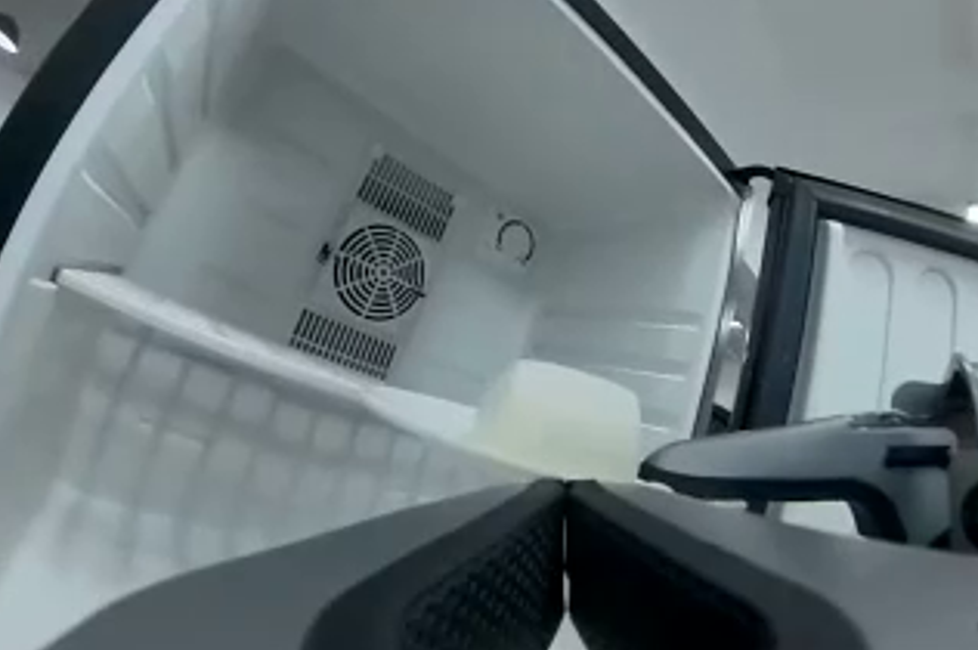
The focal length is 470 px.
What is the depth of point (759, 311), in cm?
32.3
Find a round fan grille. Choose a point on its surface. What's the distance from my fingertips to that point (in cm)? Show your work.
Where the fingertips would meet: pixel (579, 472), depth ≈ 11.0 cm
Round fan grille: pixel (379, 261), depth ≈ 38.2 cm
Ahead = object depth − fingertip depth = 38.2 − 11.0 = 27.2 cm
Right of the fingertips ≈ -15.1 cm
Down from the fingertips ≈ -5.0 cm
Straight-line distance = √(ahead² + right² + down²) = √(27.2² + (-15.1)² + (-5.0)²) = 31.5 cm
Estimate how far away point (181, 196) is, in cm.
28.2
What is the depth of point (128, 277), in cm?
25.4
